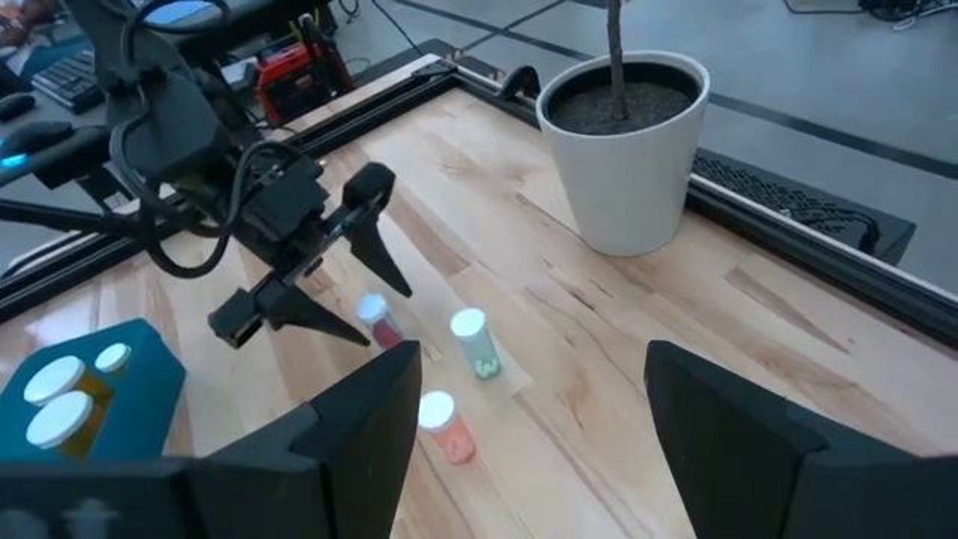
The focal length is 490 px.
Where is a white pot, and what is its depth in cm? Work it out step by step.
Pixel: (623, 171)
Endpoints: (542, 131), (690, 165)
Size in the image = √((690 − 542)² + (165 − 131)²) = 152 px
Real size ≈ 11.9 cm
Depth = focal length × real size / size in the image = 490 × 11.9 / 152 = 38.4 cm
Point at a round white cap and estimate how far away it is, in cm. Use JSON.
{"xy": [62, 416], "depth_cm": 38.1}
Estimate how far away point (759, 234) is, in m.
0.412
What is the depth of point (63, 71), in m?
1.173
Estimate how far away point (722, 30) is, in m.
2.577
